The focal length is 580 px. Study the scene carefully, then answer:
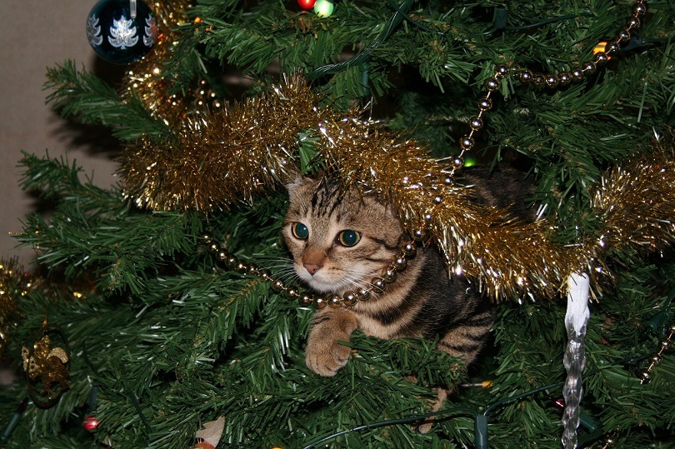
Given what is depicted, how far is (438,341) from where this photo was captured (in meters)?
0.83

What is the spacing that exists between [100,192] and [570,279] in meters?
0.79

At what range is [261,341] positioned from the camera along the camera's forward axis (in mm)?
737

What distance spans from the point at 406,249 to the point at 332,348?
16 centimetres

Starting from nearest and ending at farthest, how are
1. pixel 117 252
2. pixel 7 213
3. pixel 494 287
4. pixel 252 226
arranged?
pixel 494 287 → pixel 117 252 → pixel 252 226 → pixel 7 213

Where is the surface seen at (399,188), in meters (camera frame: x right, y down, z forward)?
(0.06, -0.04, 0.61)

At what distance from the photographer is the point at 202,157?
0.68 metres

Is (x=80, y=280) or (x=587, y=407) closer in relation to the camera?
(x=587, y=407)

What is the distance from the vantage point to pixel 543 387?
629 mm

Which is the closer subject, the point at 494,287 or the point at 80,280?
the point at 494,287

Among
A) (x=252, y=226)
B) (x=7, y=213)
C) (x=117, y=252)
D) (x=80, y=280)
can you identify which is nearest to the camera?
(x=117, y=252)

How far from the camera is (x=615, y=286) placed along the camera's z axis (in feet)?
2.29

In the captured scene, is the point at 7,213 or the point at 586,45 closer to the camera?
the point at 586,45

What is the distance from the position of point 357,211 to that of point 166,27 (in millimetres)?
401

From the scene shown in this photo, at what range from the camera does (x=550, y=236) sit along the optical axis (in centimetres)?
62

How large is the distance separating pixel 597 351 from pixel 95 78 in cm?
81

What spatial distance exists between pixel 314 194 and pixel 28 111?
3.02 ft

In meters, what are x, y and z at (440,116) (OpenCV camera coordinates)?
(0.16, -0.17, 0.93)

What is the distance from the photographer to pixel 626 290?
0.75 meters

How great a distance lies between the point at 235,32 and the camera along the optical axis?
25.6 inches

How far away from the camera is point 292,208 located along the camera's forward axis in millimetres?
847

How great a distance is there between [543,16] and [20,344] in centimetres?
95

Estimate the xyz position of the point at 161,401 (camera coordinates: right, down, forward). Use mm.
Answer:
(-210, 211, 697)
